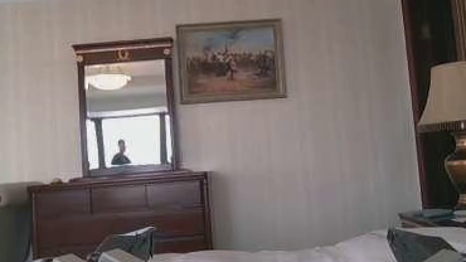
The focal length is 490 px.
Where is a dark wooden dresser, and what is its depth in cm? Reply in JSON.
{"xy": [76, 212], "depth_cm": 308.2}
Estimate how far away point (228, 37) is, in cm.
367.6
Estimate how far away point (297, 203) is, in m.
3.586
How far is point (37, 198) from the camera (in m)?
3.081
